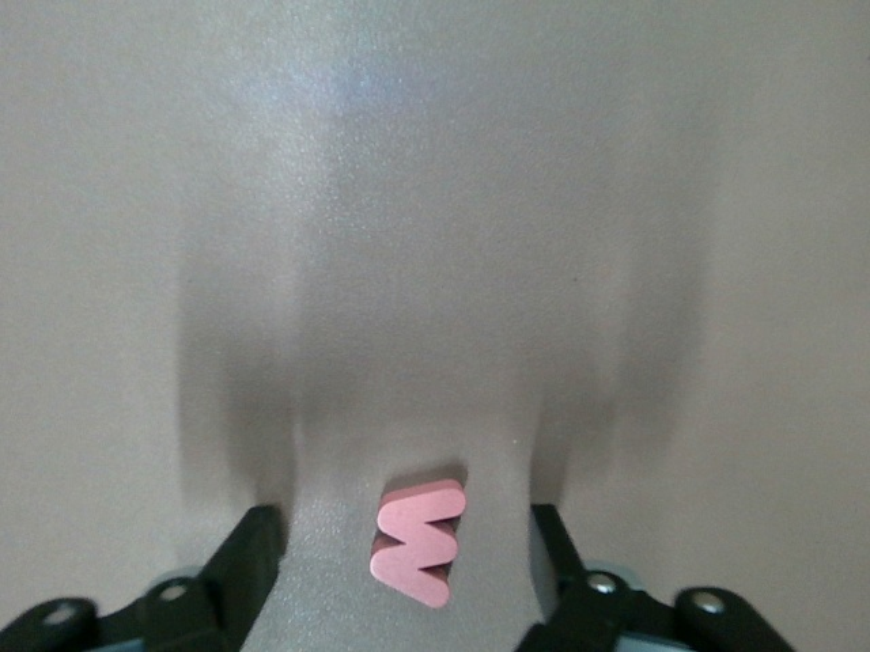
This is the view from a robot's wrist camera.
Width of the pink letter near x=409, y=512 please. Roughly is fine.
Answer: I'd put it at 0.02 m.
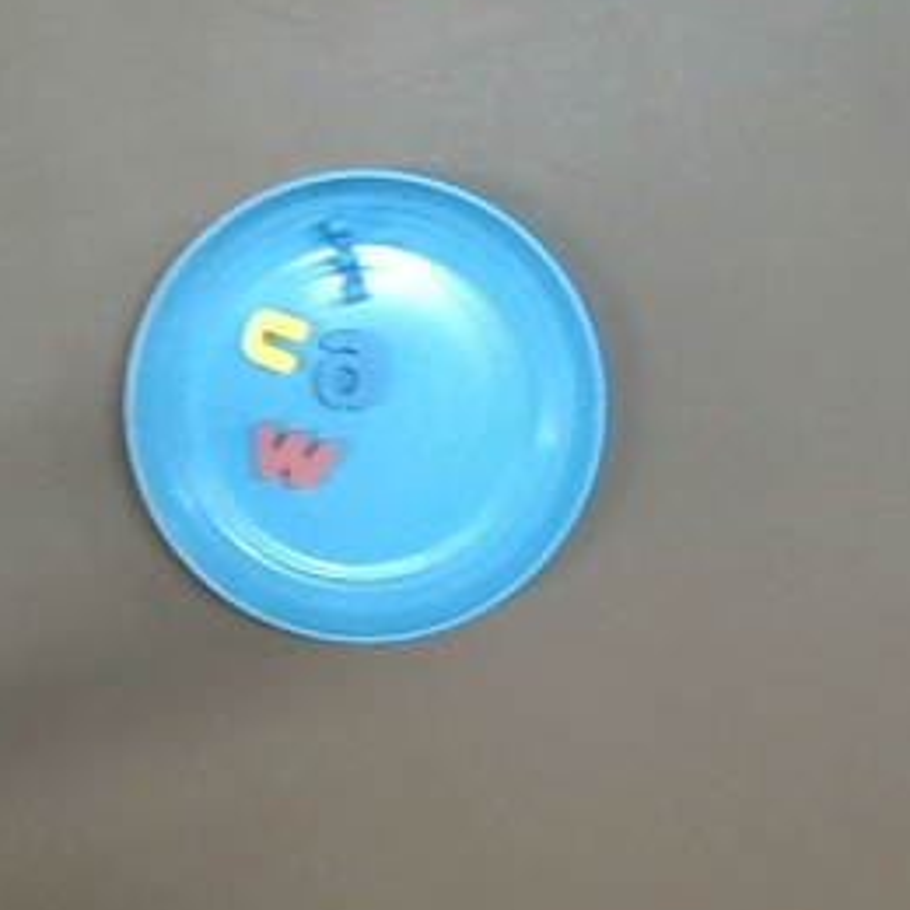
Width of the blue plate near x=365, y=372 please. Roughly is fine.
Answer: I'd put it at 0.20 m.
